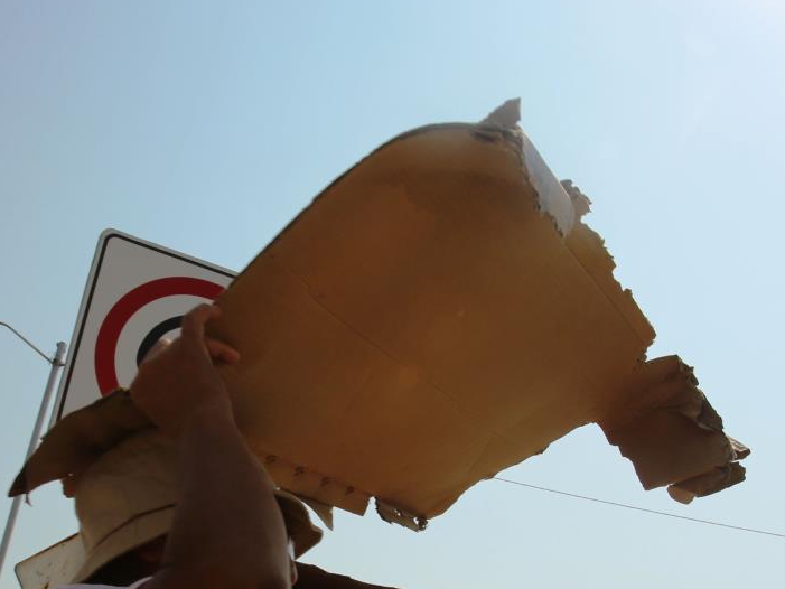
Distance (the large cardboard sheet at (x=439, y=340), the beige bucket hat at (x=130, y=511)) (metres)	0.429
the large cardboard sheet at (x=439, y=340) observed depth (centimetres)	151.4
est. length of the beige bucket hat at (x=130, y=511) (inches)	12.7
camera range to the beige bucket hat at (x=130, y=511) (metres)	1.323
